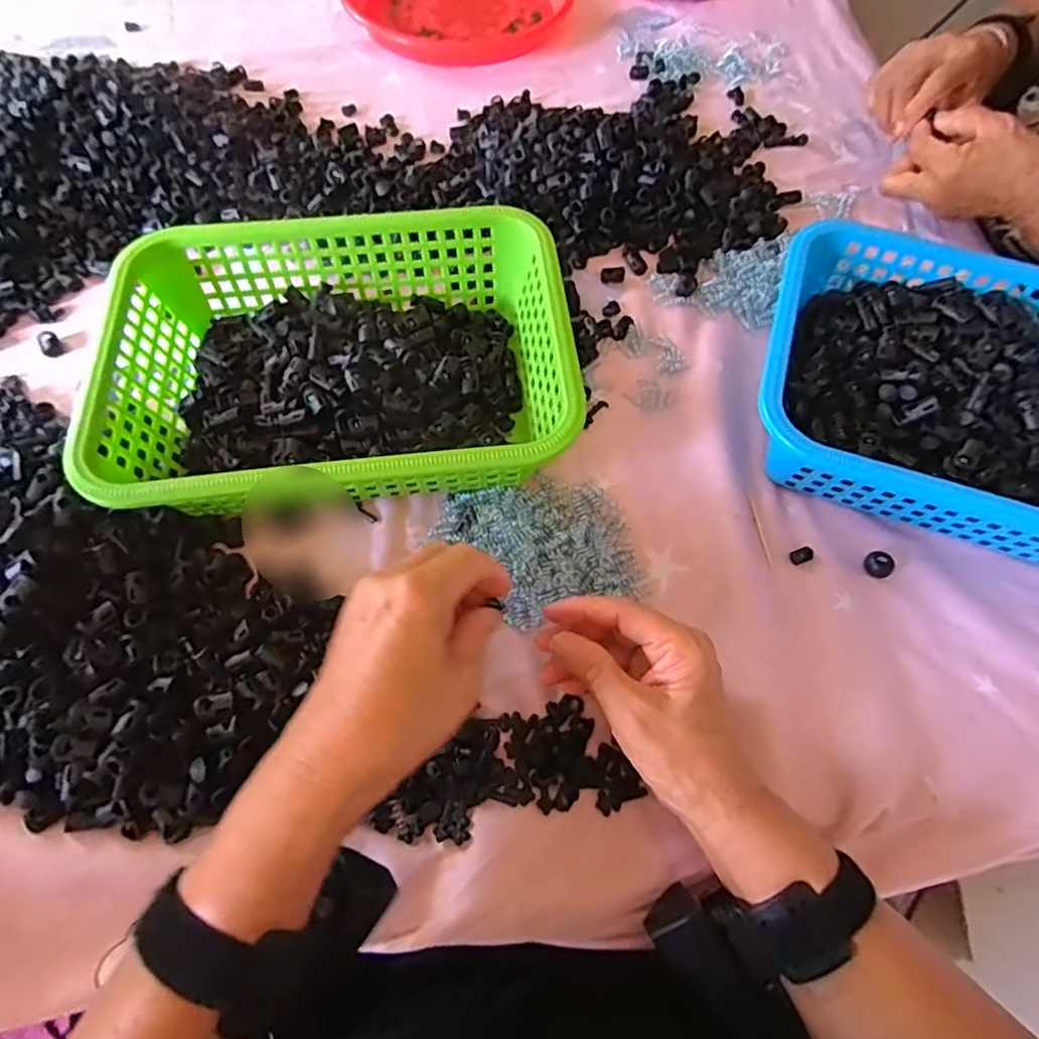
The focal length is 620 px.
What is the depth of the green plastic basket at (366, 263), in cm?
42.5
